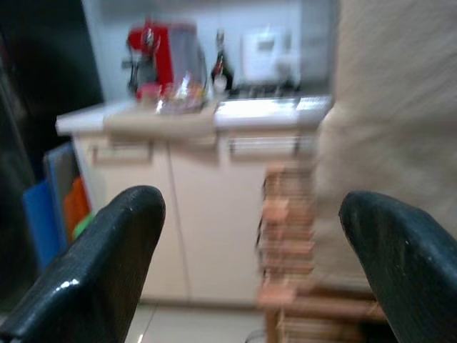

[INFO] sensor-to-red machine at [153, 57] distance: 42.7 inches
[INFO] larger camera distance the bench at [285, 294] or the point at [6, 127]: the point at [6, 127]
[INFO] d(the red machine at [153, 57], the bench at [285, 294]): 38.8 inches
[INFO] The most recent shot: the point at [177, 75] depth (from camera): 43.4 inches
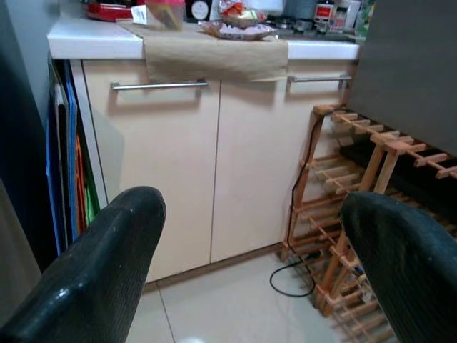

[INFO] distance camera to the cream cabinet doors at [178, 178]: 29.3 inches
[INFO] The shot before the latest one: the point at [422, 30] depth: 9.7 inches
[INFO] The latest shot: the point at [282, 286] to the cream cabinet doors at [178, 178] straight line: 22.2 inches
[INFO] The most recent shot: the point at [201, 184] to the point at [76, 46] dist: 16.8 inches
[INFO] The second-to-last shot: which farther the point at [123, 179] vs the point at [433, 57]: the point at [123, 179]
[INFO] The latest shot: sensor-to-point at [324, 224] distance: 38.4 inches
